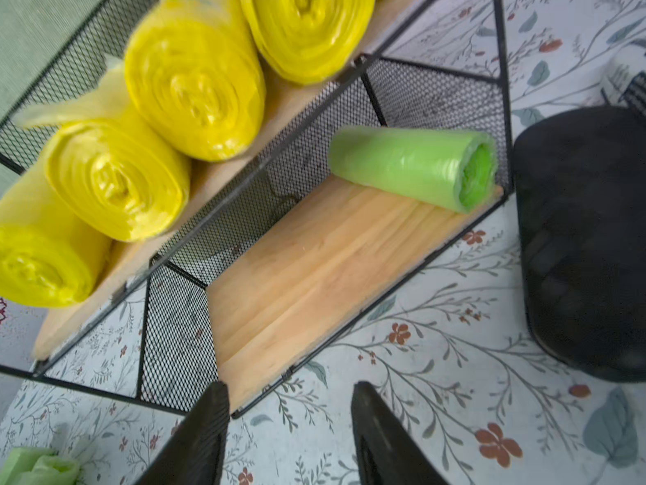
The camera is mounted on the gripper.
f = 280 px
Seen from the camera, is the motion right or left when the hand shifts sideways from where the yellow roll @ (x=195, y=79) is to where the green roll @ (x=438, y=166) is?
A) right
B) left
A) right
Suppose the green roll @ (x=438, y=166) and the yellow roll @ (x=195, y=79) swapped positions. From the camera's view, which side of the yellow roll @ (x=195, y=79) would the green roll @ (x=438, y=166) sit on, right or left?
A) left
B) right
A) left
